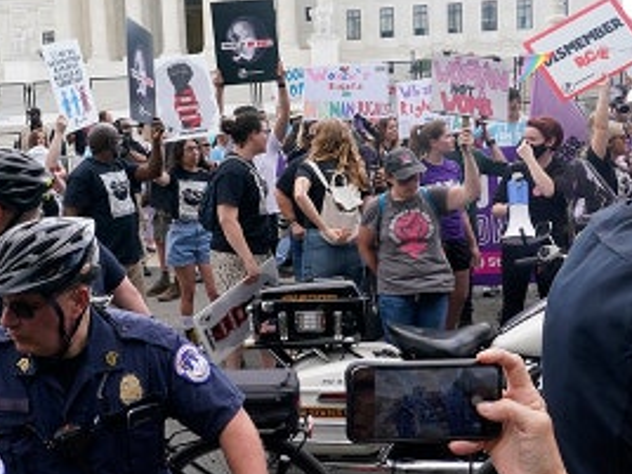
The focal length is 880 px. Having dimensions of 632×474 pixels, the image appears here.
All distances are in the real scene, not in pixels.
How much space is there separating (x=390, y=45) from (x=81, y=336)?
67.6 m

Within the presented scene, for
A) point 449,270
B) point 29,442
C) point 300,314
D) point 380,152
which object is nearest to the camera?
point 29,442

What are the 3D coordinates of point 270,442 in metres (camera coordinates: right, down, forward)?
(-0.20, 0.87, 3.78)

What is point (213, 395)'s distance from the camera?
2446mm

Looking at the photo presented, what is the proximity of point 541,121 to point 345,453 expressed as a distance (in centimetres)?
366

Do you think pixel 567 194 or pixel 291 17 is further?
pixel 291 17

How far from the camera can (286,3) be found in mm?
59623

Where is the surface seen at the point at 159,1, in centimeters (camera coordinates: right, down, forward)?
(-1176, -1769, 6447)

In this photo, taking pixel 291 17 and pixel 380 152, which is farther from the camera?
pixel 291 17

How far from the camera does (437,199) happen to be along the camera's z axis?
580 centimetres

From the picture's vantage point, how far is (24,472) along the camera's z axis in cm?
237

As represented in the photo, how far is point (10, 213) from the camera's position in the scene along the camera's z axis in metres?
3.62

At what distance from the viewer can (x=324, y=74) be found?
457 inches

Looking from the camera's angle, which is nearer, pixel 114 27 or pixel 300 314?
pixel 300 314

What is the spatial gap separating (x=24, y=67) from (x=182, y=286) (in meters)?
62.0

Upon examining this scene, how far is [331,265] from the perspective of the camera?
21.5 feet

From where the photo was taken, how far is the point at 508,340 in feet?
13.4

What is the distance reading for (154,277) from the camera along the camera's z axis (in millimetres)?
11030

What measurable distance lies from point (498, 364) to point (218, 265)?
5.95 meters

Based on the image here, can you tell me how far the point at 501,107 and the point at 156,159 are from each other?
367cm

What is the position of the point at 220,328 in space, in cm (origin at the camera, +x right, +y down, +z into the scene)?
(-55, 52, 502)

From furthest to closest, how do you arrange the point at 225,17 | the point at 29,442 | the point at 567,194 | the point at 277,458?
the point at 225,17
the point at 567,194
the point at 277,458
the point at 29,442

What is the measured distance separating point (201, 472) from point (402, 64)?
1574 inches
